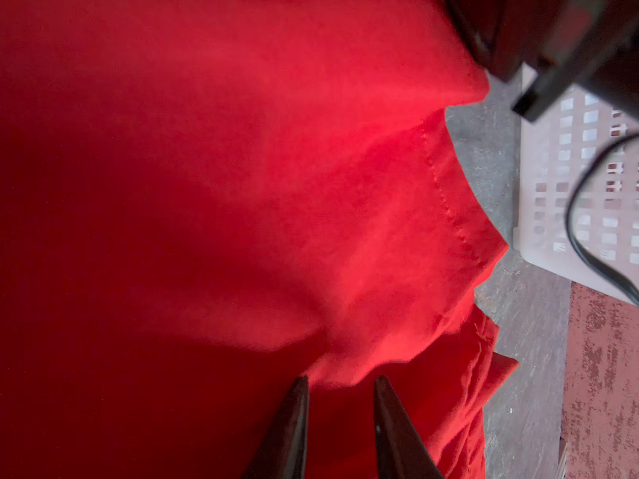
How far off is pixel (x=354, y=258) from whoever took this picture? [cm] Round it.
Approximately 10 cm.
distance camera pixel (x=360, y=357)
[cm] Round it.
Approximately 11 cm.
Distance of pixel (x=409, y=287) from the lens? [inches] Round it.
Approximately 5 in.
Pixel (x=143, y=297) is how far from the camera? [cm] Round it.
Approximately 7 cm.
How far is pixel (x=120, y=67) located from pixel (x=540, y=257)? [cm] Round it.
Approximately 30 cm.
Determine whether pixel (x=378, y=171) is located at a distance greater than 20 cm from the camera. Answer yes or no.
No.
